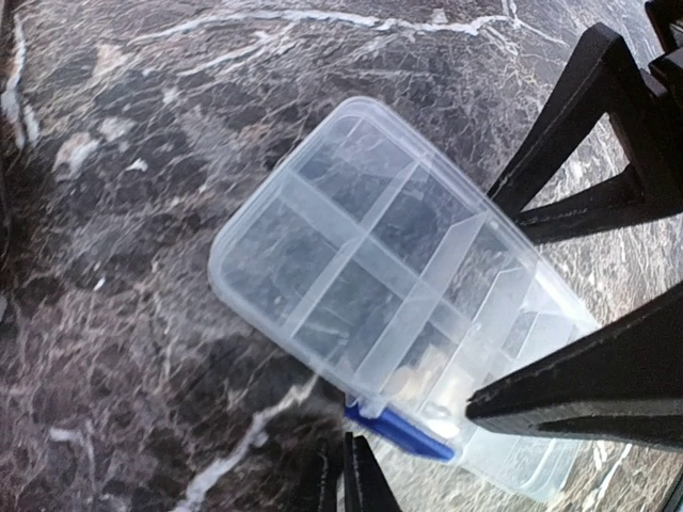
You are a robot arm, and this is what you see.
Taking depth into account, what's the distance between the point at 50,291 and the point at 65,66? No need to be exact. 8 cm
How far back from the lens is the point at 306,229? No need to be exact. 10 cm
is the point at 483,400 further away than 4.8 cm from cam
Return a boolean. true
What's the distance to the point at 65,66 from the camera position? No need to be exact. 9 cm
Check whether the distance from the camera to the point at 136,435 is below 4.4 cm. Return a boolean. false
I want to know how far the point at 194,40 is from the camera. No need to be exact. 10 cm
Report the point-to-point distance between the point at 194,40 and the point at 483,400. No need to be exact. 14 cm
